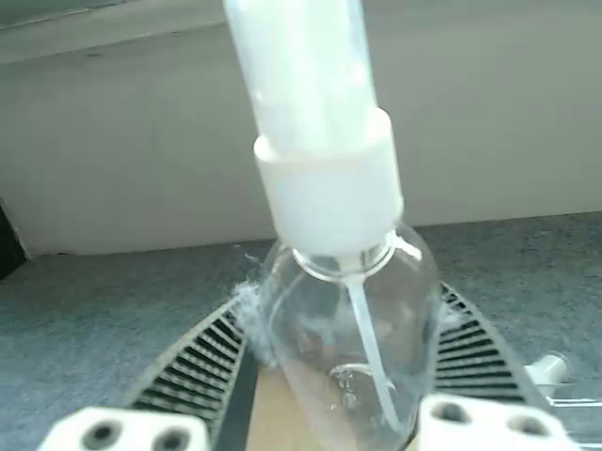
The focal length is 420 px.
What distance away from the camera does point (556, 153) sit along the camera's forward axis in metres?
0.412

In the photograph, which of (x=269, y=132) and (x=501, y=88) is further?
(x=501, y=88)

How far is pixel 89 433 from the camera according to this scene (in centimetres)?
7.5

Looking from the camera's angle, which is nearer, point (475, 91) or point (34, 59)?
point (475, 91)

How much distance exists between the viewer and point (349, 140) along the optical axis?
78 mm

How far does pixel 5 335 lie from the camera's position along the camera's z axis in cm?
41.8

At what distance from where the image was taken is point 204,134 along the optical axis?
0.464m

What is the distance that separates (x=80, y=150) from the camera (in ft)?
1.643

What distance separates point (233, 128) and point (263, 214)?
0.105 meters

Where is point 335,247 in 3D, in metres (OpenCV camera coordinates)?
(0.007, 0.005, 0.088)

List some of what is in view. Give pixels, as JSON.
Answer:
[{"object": "clear bottle", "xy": [348, 319]}]

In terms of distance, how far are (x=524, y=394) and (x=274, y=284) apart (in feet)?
0.197

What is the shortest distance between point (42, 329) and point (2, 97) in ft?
0.892

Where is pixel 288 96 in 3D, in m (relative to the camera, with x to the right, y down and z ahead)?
(-0.002, -0.022, 0.074)

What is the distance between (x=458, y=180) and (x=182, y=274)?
30.8 centimetres

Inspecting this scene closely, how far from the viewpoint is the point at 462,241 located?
1.362 ft

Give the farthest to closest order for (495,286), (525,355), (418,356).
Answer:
1. (495,286)
2. (525,355)
3. (418,356)

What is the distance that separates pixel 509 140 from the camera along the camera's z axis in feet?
1.355
